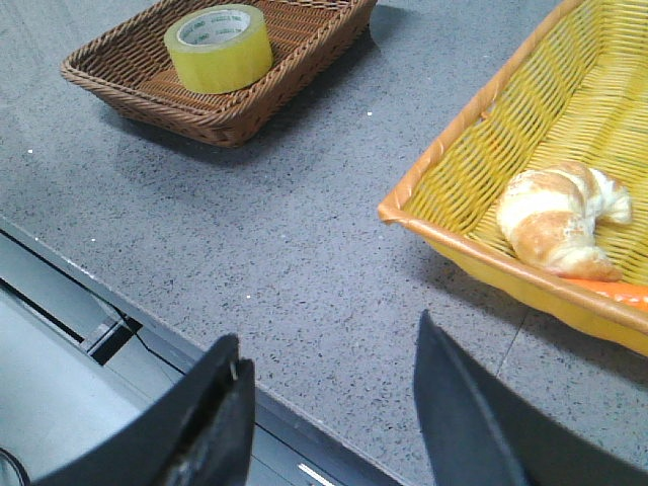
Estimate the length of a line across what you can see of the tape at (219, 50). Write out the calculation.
Physical size ≈ 10.5 cm
Edges: (172, 61), (267, 37)
Size in the image = √((267 - 172)² + (61 - 37)²) = 98 px
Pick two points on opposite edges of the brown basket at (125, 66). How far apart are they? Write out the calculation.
Physical size ≈ 26.0 cm
Edges: (62, 73), (317, 73)
Size in the image = 317 - 62 = 255 px
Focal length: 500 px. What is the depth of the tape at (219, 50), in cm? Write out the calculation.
Distance from the camera = focal length × physical size / size in the image = 500 × 10.5 / 98 = 53.6 cm
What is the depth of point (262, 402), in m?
0.331
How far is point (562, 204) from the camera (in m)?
0.317
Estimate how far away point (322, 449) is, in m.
0.314
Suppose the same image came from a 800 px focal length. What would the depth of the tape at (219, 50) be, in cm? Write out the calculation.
Distance from the camera = focal length × physical size / size in the image = 800 × 10.5 / 98 = 85.7 cm
